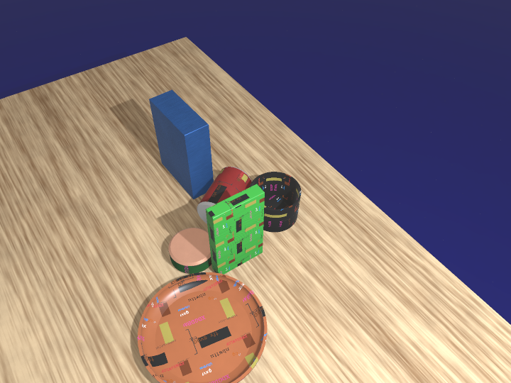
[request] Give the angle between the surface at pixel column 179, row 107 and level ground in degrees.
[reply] approximately 0°
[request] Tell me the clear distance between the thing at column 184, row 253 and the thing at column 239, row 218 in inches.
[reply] approximately 0.2 in
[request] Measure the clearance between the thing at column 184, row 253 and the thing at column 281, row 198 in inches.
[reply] approximately 3.7 in
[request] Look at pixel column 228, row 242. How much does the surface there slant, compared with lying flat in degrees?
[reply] approximately 90°
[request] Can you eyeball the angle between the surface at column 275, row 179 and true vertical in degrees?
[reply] approximately 1°
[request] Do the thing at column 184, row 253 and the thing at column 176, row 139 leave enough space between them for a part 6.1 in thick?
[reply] no
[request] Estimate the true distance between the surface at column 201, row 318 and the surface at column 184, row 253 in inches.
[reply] approximately 4.8 in
